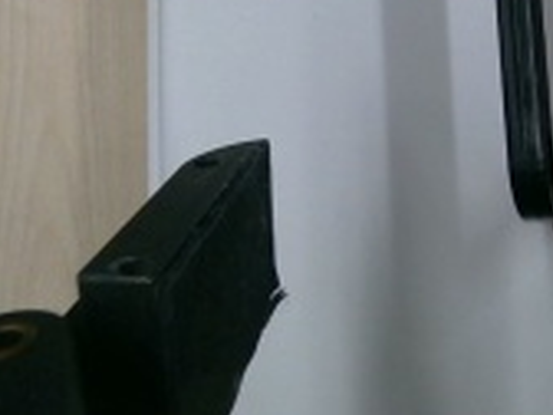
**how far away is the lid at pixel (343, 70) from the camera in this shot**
Roughly 154 millimeters.

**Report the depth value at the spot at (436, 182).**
Roughly 151 millimeters.

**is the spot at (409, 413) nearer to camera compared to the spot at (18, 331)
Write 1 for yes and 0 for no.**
0

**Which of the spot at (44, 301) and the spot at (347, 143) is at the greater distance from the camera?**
The spot at (44, 301).

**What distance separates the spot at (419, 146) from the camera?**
Roughly 152 millimeters.

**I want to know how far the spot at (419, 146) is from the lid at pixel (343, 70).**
Roughly 23 millimeters.

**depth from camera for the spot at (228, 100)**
Roughly 156 millimeters.

